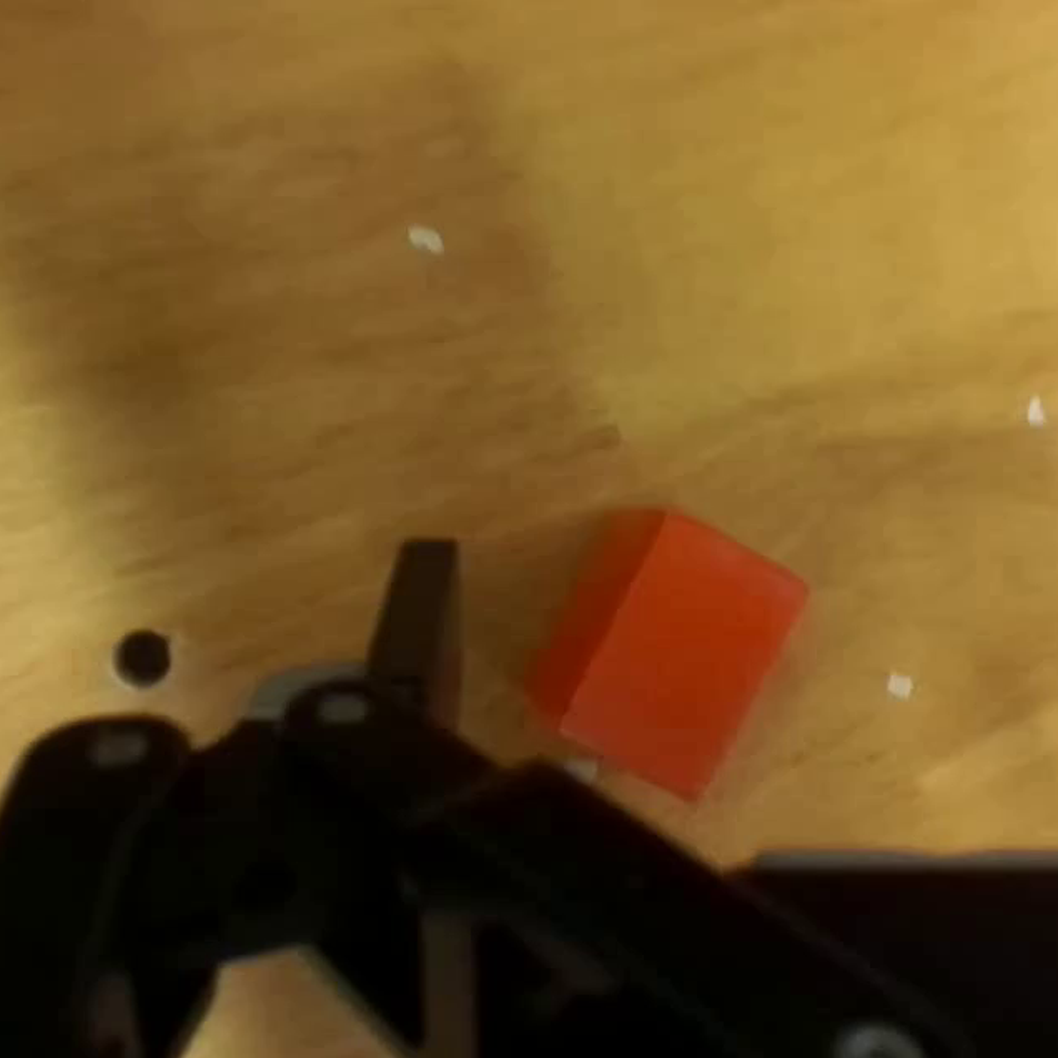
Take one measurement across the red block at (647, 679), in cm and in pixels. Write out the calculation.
True span ≈ 3.9 cm
Edge pixels: (607, 765), (718, 530)
Span in pixels = √((718 - 607)² + (765 - 530)²) = 260 px
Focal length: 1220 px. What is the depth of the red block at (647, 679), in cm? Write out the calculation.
Distance = focal length · true span / span in pixels = 1220 · 3.9 / 260 = 18.3 cm
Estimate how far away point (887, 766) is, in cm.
22.4
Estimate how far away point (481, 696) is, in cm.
21.1
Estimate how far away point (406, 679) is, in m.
0.123
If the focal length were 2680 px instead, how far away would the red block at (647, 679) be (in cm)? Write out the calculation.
Distance = focal length · true span / span in pixels = 2680 · 3.9 / 260 = 40.2 cm
